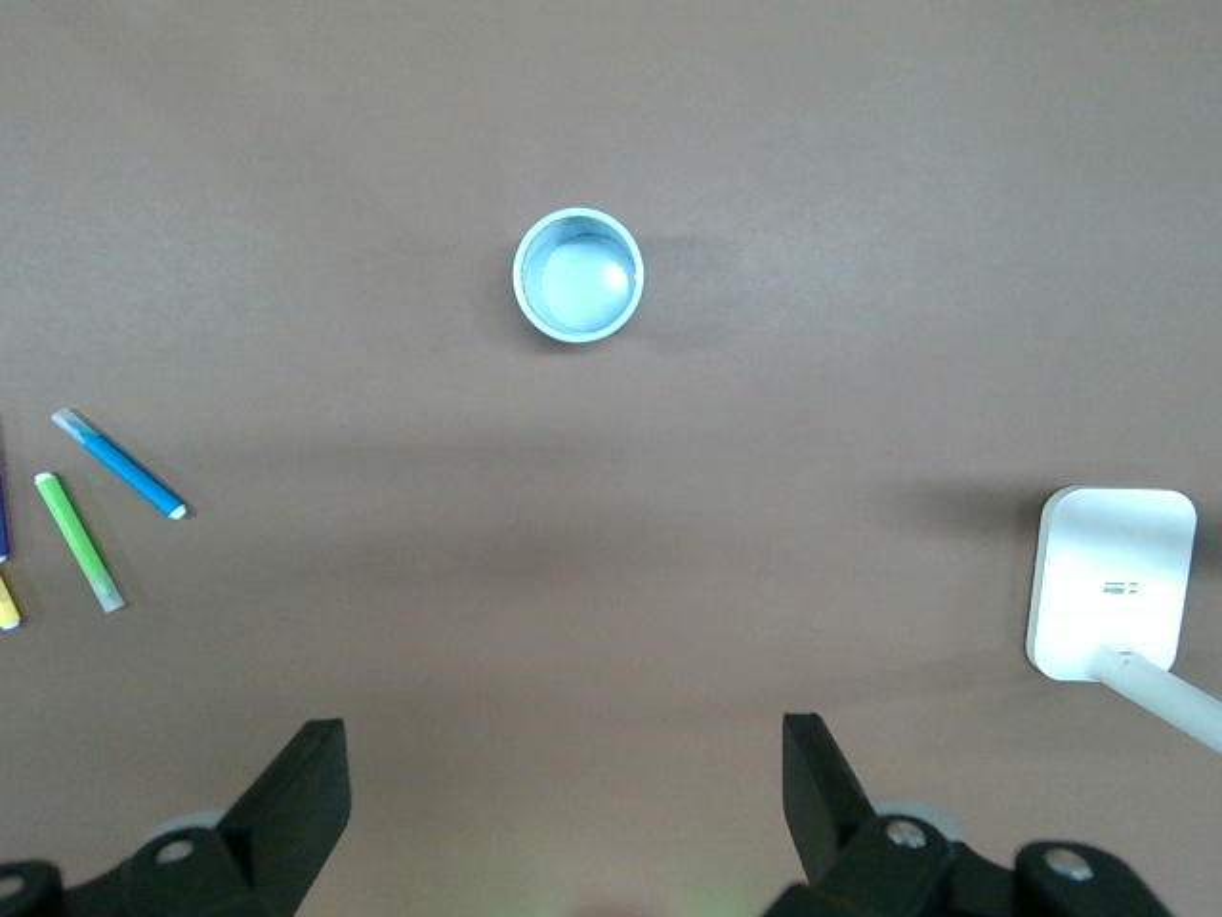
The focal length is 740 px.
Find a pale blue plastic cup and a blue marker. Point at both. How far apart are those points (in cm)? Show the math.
Pale blue plastic cup: at (579, 268), depth ≈ 59.1 cm
Blue marker: at (104, 449), depth ≈ 62.2 cm
Offset in the image plane ≈ 43.0 cm
Depth offset = 62.2 − 59.1 = 3.1 cm
Total distance = √(offset in the image plane² + depth offset²) = √(43.0² + 3.1²) = 43.1 cm
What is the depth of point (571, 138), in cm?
58.3
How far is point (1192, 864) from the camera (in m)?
0.67
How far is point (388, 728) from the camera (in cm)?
66.7
